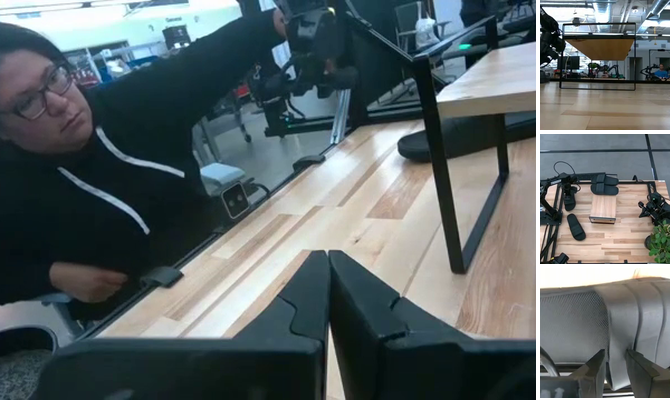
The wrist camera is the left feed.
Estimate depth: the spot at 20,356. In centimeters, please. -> 22.8 centimeters
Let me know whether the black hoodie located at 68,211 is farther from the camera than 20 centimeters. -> Yes
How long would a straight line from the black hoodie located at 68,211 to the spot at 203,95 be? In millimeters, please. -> 262 millimeters
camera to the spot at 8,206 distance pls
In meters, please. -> 0.482 meters
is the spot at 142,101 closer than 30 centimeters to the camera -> No
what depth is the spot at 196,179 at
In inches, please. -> 23.4 inches
